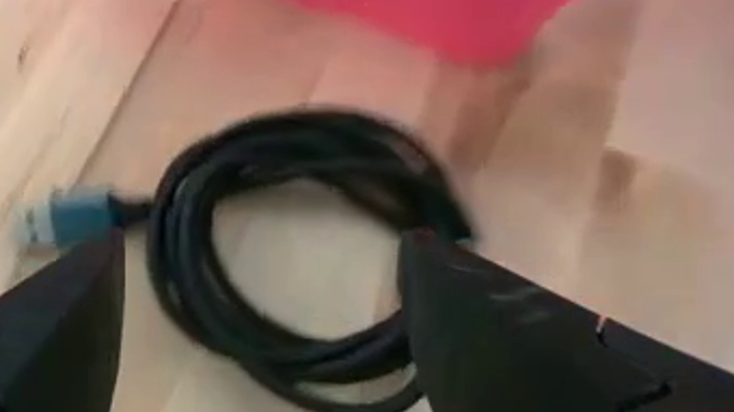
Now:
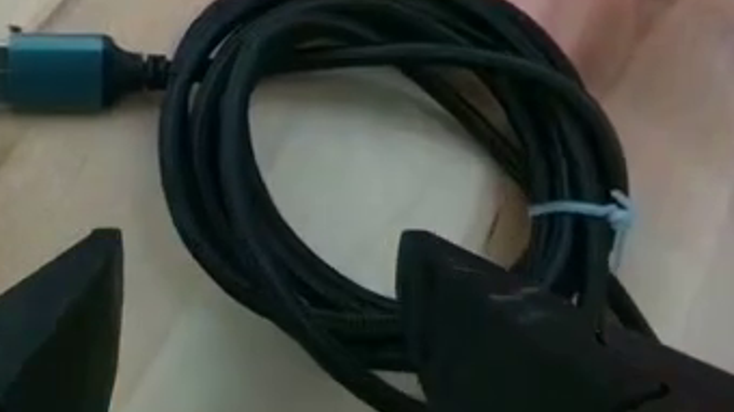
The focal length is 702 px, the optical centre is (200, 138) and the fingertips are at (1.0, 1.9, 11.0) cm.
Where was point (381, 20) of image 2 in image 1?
[292, 149]
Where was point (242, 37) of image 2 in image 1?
[196, 177]
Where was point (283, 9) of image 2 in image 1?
[223, 153]
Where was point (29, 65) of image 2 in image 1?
[63, 211]
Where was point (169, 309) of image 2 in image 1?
[170, 374]
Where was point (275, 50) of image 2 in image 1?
[220, 181]
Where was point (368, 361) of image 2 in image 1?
[300, 377]
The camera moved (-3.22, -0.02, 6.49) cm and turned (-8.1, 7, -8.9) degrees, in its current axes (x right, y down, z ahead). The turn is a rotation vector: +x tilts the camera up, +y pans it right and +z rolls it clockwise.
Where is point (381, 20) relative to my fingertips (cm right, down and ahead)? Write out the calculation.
Match in image 1: (292, 149)
Lens distortion: small
With the camera's turn undone = (292, 149) rotated by (8.1, -7, 8.9) degrees = (211, 57)
Shift in x = 211 − 381 = -170 px
Pixels from centre = 211 − 200 = 11 px
Depth = (focal length × move right − pixels from centre × move ahead) / shift = (702 × (-3.22) − 11 × 6.49) / (-170) = (-2260.44 − 71.39) / (-170) = -2331.83 / (-170) = 13.7 cm
Right of the camera = (x − centre x) × depth / focal length = (381 − 200) × 13.7 / 702 = 3.5 cm
Down from the camera = (y − centre y) × depth / focal length = (20 − 138) × 13.7 / 702 = -2.3 cm
From the fingertips = (right, down, depth) − fingertips = (3.5, -2.3, 13.7) − (1.0, 1.9, 11.0) = (2.5, -4.2, 2.7) cm
If I closed now, would that point be between the fingertips? no
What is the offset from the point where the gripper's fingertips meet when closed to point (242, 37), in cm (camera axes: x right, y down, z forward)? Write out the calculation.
Match in image 1: (196, 177)
Lens distortion: small
With the camera's turn undone = (196, 177) rotated by (8.1, -7, 8.9) degrees = (112, 70)
Shift in x = 112 − 242 = -130 px
Pixels from centre = 112 − 200 = -88 px
Depth = (focal length × move right − pixels from centre × move ahead) / shift = (702 × (-3.22) − (-88) × 6.49) / (-130) = (-2260.44 − (-571.12)) / (-130) = -1689.32 / (-130) = 13.0 cm
Right of the camera = (x − centre x) × depth / focal length = (242 − 200) × 13.0 / 702 = 0.8 cm
Down from the camera = (y − centre y) × depth / focal length = (37 − 138) × 13.0 / 702 = -1.9 cm
From the fingertips = (right, down, depth) − fingertips = (0.8, -1.9, 13.0) − (1.0, 1.9, 11.0) = (-0.2, -3.8, 2.0) cm
If I closed now, would that point be between the fingertips? no
